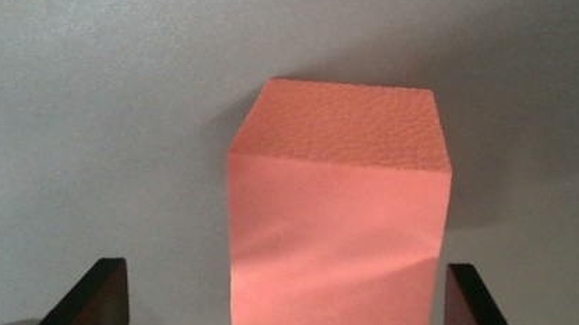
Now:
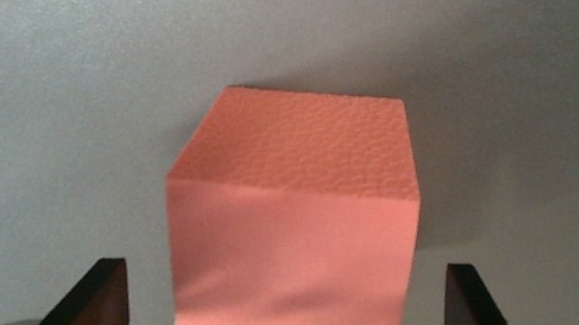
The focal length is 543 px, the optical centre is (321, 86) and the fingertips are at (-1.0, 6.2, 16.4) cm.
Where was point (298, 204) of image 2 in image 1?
[344, 176]
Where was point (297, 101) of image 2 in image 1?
[336, 90]
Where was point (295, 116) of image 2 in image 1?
[335, 103]
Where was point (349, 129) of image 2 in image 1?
[385, 114]
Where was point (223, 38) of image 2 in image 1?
[269, 34]
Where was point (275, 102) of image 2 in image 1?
[316, 91]
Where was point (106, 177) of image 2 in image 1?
[159, 162]
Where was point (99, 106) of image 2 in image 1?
[155, 96]
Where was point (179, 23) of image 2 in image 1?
[229, 20]
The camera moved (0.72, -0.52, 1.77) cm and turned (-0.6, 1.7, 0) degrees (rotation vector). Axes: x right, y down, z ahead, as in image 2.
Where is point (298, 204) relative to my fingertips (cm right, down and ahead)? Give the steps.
In image 1: (344, 176)
Lens distortion: small
Without the rotation = (344, 176) rotated by (0.6, -1.7, 0) degrees = (328, 170)
Disparity in y = 170 - 204 = -34 px
Pixels from centre = 170 - 86 = 84 px
Depth = (focal length * move down - pixels from centre * move ahead) / disparity = (543 * (-0.52) - 84 * 1.77) / (-34) = (-282.36 - 148.68) / (-34) = -431.04 / (-34) = 12.7 cm
Right of the camera = (x - centre x) * depth / focal length = (298 - 321) * 12.7 / 543 = -0.5 cm
Down from the camera = (y - centre y) * depth / focal length = (204 - 86) * 12.7 / 543 = 2.8 cm
From the fingertips = (right, down, depth) - fingertips = (-0.5, 2.8, 12.7) - (-1.0, 6.2, 16.4) = (0.5, -3.4, -3.7) cm
Between the fingers? no
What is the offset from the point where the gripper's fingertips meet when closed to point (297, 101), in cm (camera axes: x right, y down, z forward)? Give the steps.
In image 1: (336, 90)
Lens distortion: small
Without the rotation = (336, 90) rotated by (0.6, -1.7, 0) degrees = (320, 84)
Disparity in x = 320 - 297 = 23 px
Pixels from centre = 320 - 321 = -1 px
Depth = (focal length * move right - pixels from centre * move ahead) / disparity = (543 * 0.72 - (-1) * 1.77) / 23 = (390.96 - (-1.77)) / 23 = 392.73 / 23 = 17.1 cm
Right of the camera = (x - centre x) * depth / focal length = (297 - 321) * 17.1 / 543 = -0.8 cm
Down from the camera = (y - centre y) * depth / focal length = (101 - 86) * 17.1 / 543 = 0.5 cm
From the fingertips = (right, down, depth) - fingertips = (-0.8, 0.5, 17.1) - (-1.0, 6.2, 16.4) = (0.2, -5.7, 0.7) cm
Between the fingers? no
